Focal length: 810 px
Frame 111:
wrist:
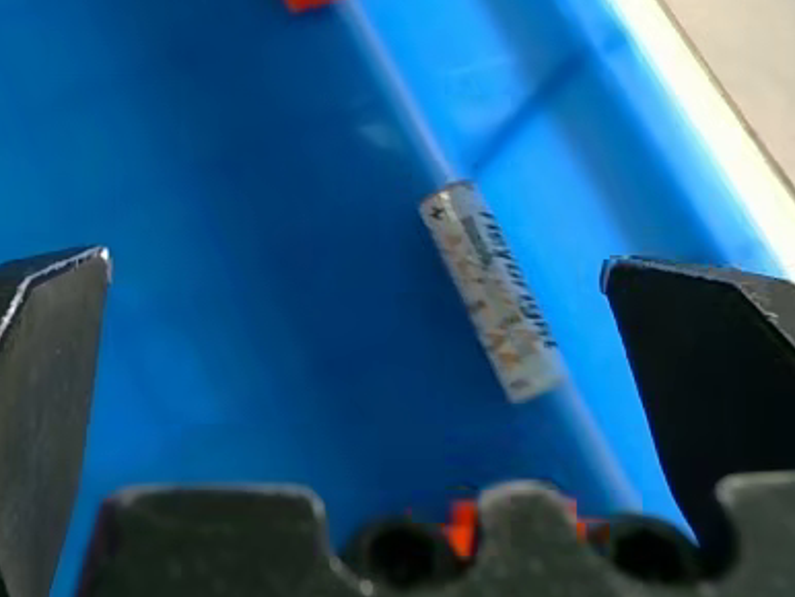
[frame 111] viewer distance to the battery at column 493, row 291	164 mm
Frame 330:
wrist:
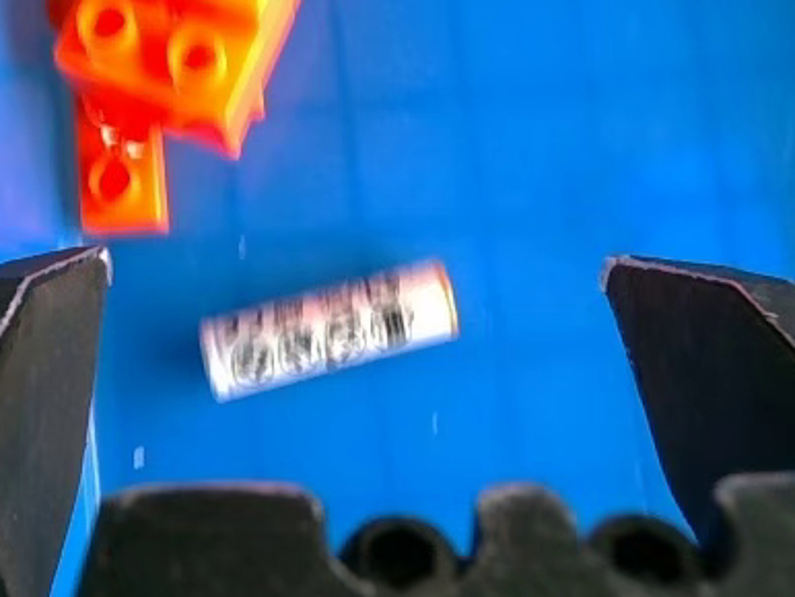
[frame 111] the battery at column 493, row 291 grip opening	13 mm
